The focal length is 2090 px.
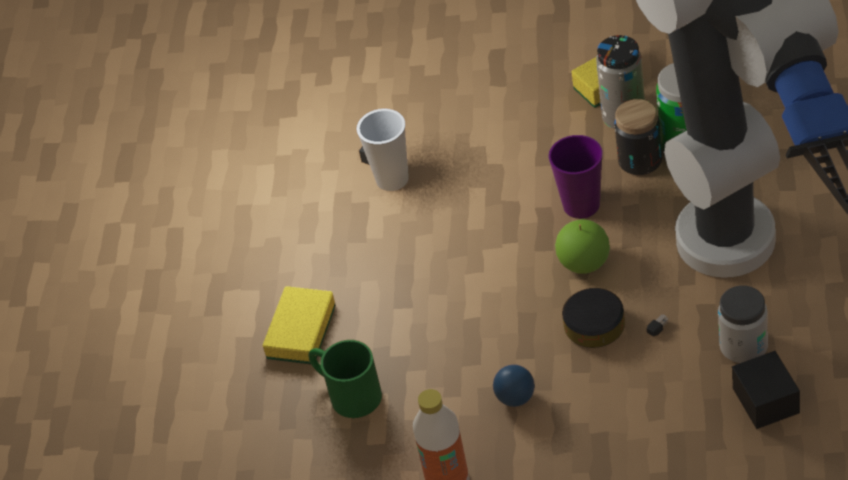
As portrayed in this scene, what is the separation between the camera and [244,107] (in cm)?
328.0

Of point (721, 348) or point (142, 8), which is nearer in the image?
point (721, 348)

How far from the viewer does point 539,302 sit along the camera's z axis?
2.93 m

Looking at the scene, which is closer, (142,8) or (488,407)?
(488,407)

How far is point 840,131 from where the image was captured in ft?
8.49

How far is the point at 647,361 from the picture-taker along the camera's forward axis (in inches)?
111.79

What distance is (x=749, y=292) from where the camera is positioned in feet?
9.09

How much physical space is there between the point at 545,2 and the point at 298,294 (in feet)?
2.31

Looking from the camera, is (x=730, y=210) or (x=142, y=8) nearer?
(x=730, y=210)

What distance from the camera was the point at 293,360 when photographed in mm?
2918

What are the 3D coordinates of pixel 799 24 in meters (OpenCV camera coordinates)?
(0.473, -0.272, 2.632)

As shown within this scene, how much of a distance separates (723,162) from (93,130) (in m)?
1.06

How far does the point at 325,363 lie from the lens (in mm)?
2824

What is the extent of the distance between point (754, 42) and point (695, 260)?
0.40 m

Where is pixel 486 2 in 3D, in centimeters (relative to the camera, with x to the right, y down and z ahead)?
(10.1, -38.3, 336.6)

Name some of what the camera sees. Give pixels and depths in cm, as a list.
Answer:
- bottle [439, 439]: 264.1 cm
- ball [513, 385]: 277.9 cm

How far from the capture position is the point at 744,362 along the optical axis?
2.75m

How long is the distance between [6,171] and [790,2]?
4.233 ft
